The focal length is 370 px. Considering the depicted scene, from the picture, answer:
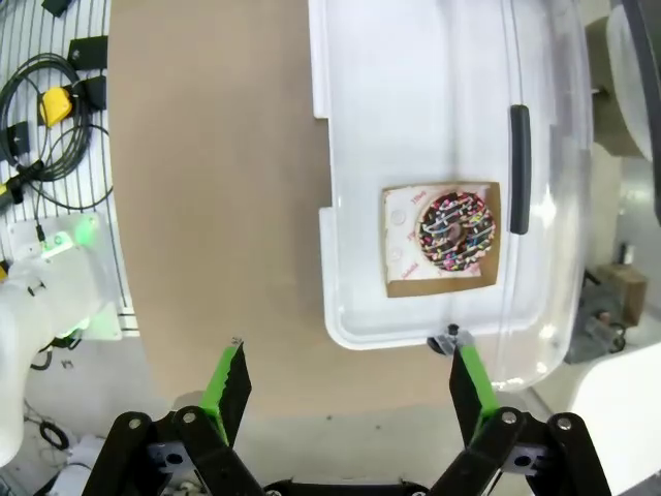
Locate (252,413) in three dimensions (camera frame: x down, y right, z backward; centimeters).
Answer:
(23.1, -11.5, -50.4)

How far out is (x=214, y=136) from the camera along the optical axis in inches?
15.79

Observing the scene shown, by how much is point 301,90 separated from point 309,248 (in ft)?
0.605

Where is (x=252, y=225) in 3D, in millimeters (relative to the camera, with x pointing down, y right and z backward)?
(-34, -93, -432)

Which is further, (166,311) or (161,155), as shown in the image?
(166,311)

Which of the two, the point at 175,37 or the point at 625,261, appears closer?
the point at 175,37

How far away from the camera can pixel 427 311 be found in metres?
0.468

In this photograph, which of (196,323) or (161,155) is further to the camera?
(196,323)

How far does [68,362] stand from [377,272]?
1.649m

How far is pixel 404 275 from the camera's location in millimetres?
450

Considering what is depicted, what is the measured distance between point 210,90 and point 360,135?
0.596 feet

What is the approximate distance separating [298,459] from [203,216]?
156.0 cm

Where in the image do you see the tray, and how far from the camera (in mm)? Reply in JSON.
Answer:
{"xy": [414, 125], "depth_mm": 406}

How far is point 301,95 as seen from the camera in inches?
15.57

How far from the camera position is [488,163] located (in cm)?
42.1

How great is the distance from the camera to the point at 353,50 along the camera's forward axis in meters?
0.377

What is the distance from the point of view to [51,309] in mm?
432

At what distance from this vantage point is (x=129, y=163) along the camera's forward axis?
401 mm

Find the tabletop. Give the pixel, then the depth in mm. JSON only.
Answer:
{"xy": [216, 186], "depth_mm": 417}
